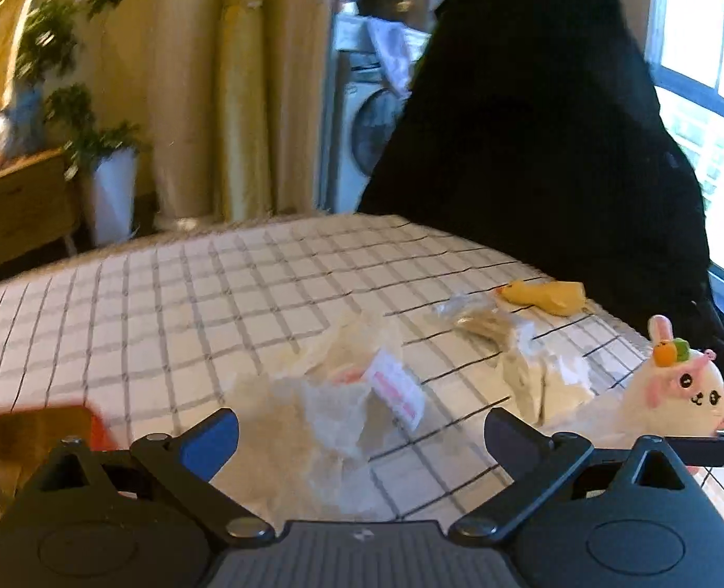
Could you figure out which of point <78, 495> and point <233, 157> is farther away? Format: JSON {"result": "point <233, 157>"}
How far does point <206, 55> lie from the point of view of this shot? Measure in cm. Round it. Format: JSON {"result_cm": 121}
quick q: point <459, 377> under 20 cm from the cam? Format: JSON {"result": false}
i need the depth for point <565, 423>
Measure in cm. Round it. Format: JSON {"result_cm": 26}
Compute the norm of the vector from point <565, 423> to point <233, 157>. Measure in cm. Round it. Format: JSON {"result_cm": 141}
